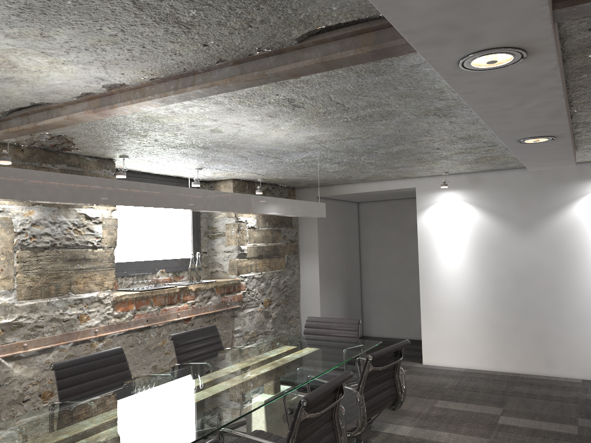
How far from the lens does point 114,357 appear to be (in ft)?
10.0

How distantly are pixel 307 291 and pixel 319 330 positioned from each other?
255 centimetres

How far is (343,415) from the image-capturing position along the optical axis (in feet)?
8.09

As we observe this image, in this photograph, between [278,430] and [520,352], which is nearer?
[278,430]

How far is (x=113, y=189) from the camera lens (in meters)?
2.18

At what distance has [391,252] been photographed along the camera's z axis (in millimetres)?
7473

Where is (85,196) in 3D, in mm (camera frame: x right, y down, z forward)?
(-846, -101, 2058)

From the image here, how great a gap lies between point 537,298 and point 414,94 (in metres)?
3.65

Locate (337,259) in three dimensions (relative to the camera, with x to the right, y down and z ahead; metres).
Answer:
(0.57, 0.53, 7.02)

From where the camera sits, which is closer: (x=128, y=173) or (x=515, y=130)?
(x=515, y=130)

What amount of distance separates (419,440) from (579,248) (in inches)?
108

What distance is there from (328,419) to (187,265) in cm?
325

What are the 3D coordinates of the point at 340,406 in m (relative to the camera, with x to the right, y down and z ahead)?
(0.22, 0.90, 2.48)

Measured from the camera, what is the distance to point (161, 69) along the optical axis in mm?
2037

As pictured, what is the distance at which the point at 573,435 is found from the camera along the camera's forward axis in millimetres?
3672

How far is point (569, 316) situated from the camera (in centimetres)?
513

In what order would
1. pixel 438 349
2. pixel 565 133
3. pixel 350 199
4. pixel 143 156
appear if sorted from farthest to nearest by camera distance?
pixel 350 199, pixel 438 349, pixel 143 156, pixel 565 133

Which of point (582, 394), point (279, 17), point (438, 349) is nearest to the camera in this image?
point (279, 17)

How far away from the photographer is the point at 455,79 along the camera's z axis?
183 centimetres

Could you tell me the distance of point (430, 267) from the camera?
5.83 meters

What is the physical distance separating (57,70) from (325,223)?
16.3 feet

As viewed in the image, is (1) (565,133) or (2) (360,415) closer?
(2) (360,415)

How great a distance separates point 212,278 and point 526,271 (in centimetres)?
331
